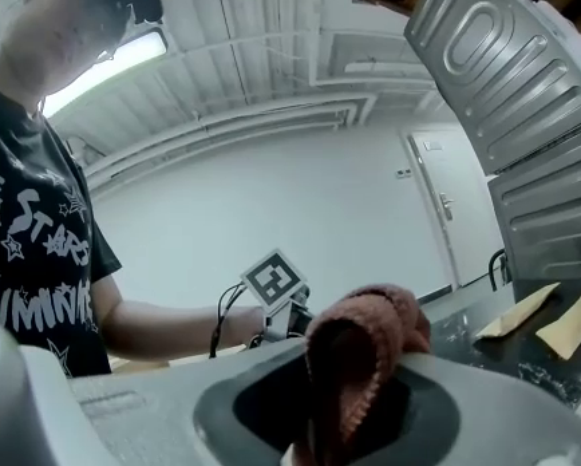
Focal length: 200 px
The spot at pixel 437,95 has a depth from the camera of 1.89 m.
The spot at pixel 332,267 has a depth from the camera of 1.96 m.
The spot at pixel 234,261 lies at a distance from the spot at pixel 437,95 of about 3.15 m.
In camera coordinates, the spot at pixel 264,64 has a depth of 1.66 m.
The 3D distance between the spot at pixel 332,267 and the spot at pixel 351,137 comes to 1.54 m.
In the real scene, the spot at pixel 297,197 and the spot at pixel 184,300 are separated by 1.64 m, point to point.
In this image, the depth of the spot at pixel 297,197 is roughly 2.13 m.
